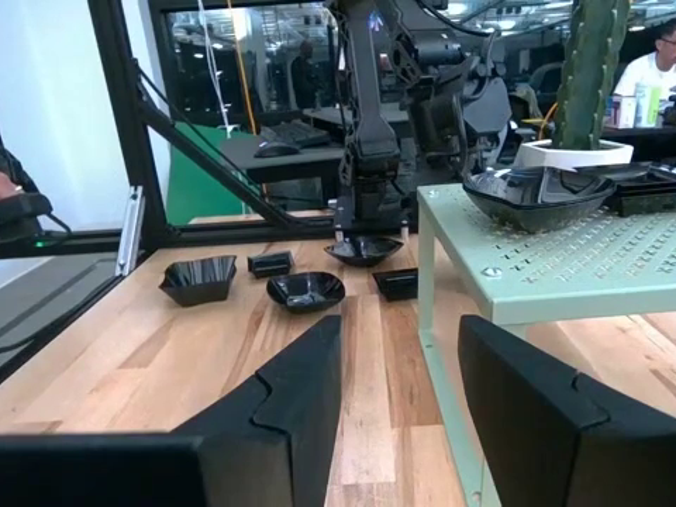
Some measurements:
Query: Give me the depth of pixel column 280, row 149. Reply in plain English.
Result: Looking through the camera, pixel column 280, row 149 is about 124.2 cm away.
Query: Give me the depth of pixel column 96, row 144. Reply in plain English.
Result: Looking through the camera, pixel column 96, row 144 is about 304.5 cm away.
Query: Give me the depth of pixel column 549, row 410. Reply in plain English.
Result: Looking through the camera, pixel column 549, row 410 is about 6.4 cm away.
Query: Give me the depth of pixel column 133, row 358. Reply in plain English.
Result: Looking through the camera, pixel column 133, row 358 is about 46.1 cm away.
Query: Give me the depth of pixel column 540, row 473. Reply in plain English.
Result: Looking through the camera, pixel column 540, row 473 is about 6.7 cm away.
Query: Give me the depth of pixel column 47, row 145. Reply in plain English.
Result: Looking through the camera, pixel column 47, row 145 is about 275.6 cm away.
